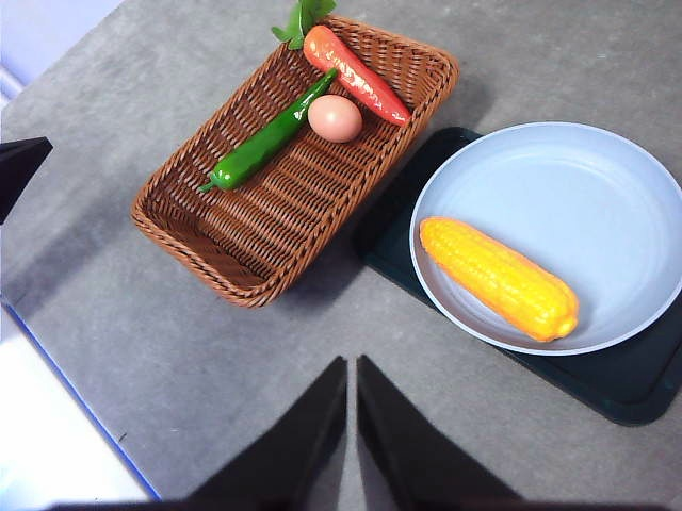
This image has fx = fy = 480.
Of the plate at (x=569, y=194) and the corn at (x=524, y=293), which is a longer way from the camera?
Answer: The plate.
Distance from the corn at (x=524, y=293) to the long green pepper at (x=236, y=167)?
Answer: Approximately 28.9 centimetres.
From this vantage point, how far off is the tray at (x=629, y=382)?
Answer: Approximately 32.7 centimetres.
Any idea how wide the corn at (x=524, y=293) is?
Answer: Approximately 4.2 centimetres.
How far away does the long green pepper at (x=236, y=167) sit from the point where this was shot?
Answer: Approximately 46.6 centimetres.
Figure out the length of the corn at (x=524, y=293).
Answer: Approximately 13.3 centimetres.
